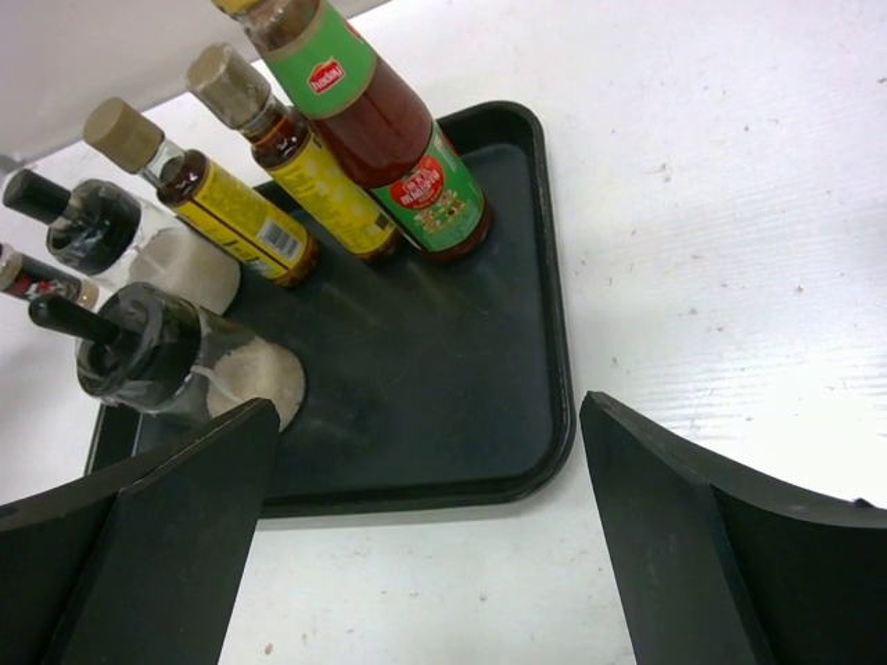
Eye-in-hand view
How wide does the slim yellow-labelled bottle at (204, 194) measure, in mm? 37 millimetres
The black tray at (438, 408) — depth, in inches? 11.9 inches
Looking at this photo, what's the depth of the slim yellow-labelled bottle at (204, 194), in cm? 30.5 centimetres
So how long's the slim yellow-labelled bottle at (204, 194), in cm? 14.9 centimetres
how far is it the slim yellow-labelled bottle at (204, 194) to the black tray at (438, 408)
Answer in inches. 7.0 inches
